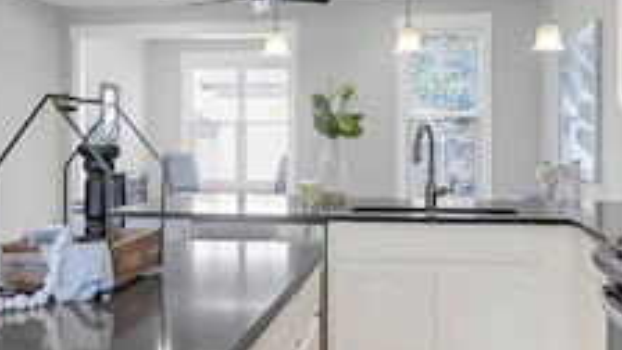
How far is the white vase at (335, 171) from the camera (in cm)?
407.8
